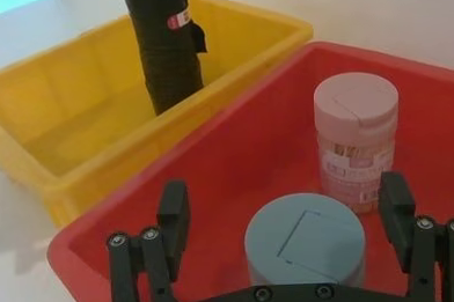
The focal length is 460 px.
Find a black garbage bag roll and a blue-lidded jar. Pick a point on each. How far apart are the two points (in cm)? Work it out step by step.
Black garbage bag roll: at (156, 13), depth ≈ 34.4 cm
Blue-lidded jar: at (304, 238), depth ≈ 18.3 cm
Difference in the image plane ≈ 15.5 cm
Depth difference = 34.4 - 18.3 = 16.1 cm
Distance = sqrt(difference in the image plane^2 + depth difference^2) = sqrt(15.5^2 + 16.1^2) = 22.3 cm
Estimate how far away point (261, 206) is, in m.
0.30
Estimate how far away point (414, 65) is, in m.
0.31
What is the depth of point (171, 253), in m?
0.14
